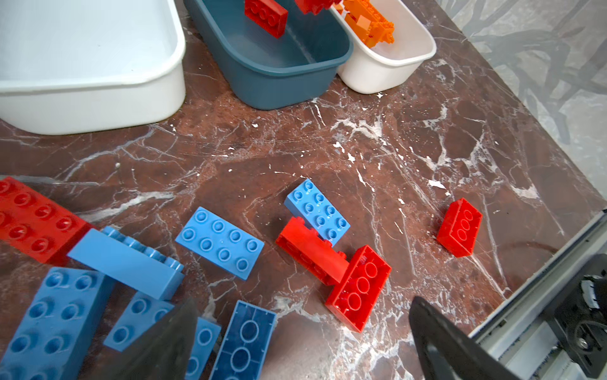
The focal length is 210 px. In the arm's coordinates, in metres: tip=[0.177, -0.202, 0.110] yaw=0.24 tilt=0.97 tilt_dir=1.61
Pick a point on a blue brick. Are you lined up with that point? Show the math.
Blue brick: at (209, 236)
Where the gripper would land if lowered straight down: (270, 310)
Offset right in the image ~ -0.051 m
Offset up in the image ~ 0.051 m
Image right, in the arm's axes = (cos(yaw), sin(yaw)) = (cos(0.24), sin(0.24)) = (0.971, 0.238)
Image up, in the arm's axes = (-sin(yaw), cos(yaw)) = (-0.238, 0.971)
Move = offset right * image right + offset up * image up = -0.051 * (0.971, 0.238) + 0.051 * (-0.238, 0.971) = (-0.062, 0.037) m
New position = tip + move = (0.177, -0.202) + (-0.062, 0.037) = (0.115, -0.165) m
Distance to move = sqrt((-0.062)**2 + 0.037**2) = 0.072 m
Lined up (within 0.02 m)? 0.072 >= 0.02, so no
